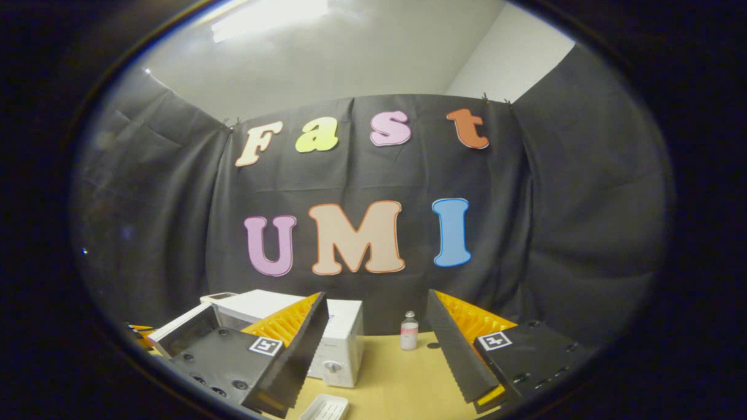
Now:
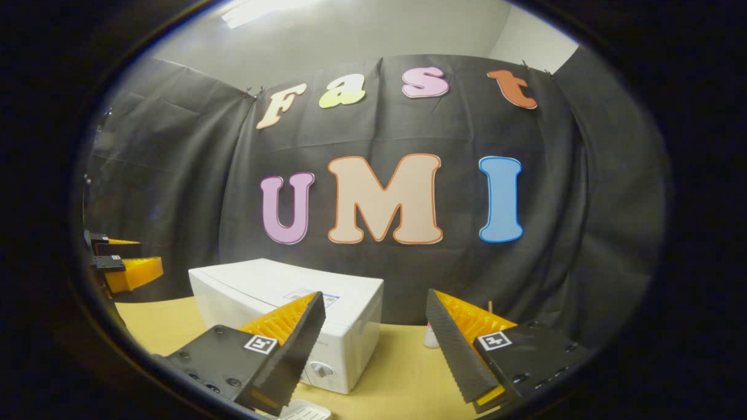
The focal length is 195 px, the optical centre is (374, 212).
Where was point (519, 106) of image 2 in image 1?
[471, 147]
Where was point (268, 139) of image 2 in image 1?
[248, 178]
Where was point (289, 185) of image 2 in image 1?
[272, 225]
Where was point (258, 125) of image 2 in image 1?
[237, 163]
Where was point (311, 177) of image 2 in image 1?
[293, 220]
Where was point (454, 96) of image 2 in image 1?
[415, 143]
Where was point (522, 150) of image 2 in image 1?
[471, 187]
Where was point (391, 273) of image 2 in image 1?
[366, 296]
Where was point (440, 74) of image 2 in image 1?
[405, 119]
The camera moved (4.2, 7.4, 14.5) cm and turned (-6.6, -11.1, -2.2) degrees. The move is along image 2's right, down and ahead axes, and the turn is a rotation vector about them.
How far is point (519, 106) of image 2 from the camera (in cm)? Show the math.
In image 1: (471, 147)
Lens distortion: too large to triangulate
Estimated depth: about 50.5 cm
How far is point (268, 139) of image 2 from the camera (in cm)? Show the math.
In image 1: (248, 178)
Lens distortion: too large to triangulate
Estimated depth: about 78.3 cm
